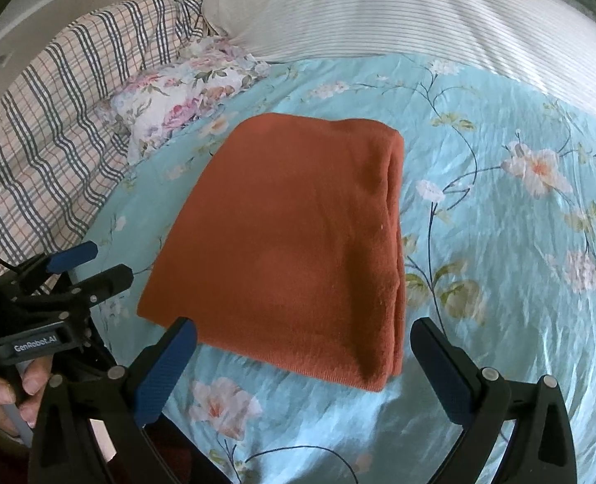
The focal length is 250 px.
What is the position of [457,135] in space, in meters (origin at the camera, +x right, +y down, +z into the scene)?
(0.226, -0.153, 0.286)

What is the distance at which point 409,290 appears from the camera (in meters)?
0.195

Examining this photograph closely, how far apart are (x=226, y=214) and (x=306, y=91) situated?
0.354 metres

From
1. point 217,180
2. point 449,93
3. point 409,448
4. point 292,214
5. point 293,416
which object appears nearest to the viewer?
point 409,448

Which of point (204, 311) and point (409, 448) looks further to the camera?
point (204, 311)

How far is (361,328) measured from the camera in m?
0.151

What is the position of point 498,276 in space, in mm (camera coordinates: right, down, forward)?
(167, 29, 161)

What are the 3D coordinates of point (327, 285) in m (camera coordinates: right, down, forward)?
(0.021, 0.031, 0.176)

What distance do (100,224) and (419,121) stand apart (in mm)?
607

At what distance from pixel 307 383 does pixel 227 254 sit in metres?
0.126

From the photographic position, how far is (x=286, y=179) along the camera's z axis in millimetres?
251

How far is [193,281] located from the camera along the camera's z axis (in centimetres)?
21.2

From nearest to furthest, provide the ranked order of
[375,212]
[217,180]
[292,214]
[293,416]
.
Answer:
1. [293,416]
2. [375,212]
3. [292,214]
4. [217,180]

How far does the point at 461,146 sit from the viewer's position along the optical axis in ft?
0.905

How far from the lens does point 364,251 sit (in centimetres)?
17.7

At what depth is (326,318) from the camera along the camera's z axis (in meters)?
0.165

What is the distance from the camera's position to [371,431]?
134 millimetres

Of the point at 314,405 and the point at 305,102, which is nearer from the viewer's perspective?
the point at 314,405

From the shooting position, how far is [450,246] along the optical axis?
0.201 metres

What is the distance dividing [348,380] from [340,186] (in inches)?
6.37

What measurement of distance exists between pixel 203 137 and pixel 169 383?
509 millimetres

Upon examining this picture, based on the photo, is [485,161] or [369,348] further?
[485,161]

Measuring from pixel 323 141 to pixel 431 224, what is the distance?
151 millimetres
